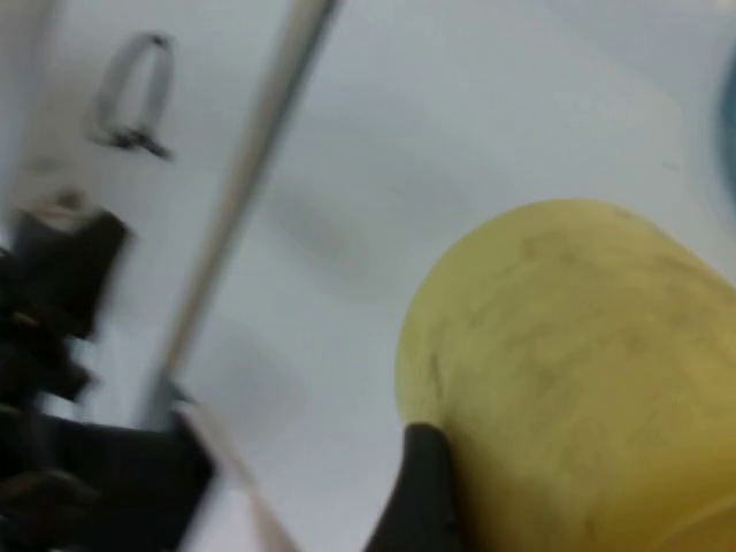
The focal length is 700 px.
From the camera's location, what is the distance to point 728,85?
0.352m

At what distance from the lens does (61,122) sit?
989 mm

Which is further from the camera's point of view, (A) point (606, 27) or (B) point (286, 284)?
(B) point (286, 284)

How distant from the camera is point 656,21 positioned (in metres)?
0.393

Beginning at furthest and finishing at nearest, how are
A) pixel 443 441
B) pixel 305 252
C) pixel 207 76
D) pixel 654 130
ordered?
1. pixel 207 76
2. pixel 305 252
3. pixel 654 130
4. pixel 443 441

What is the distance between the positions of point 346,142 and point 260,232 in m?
0.115

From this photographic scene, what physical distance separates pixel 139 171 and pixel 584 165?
1.805 feet

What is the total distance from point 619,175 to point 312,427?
267 millimetres

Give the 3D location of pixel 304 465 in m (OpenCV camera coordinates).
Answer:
(-0.044, 0.124, 0.498)

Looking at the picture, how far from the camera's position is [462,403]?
12.1cm

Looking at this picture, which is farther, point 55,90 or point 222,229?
point 55,90

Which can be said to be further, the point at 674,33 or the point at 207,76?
the point at 207,76

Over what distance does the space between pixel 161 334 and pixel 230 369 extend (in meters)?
0.130

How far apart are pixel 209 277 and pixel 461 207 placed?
288 mm

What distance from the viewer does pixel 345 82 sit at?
571mm

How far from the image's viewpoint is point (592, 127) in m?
0.403

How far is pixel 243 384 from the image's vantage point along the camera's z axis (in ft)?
1.885

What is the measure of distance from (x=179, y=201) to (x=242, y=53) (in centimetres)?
16.0

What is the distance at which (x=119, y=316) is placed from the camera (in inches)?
29.64

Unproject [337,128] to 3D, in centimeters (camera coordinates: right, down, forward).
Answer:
(-2.3, -13.2, 56.5)

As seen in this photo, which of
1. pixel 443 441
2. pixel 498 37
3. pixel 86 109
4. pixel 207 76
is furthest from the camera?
pixel 86 109

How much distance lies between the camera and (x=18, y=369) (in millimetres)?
411

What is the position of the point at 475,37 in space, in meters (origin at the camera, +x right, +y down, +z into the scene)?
(0.076, -0.175, 0.484)
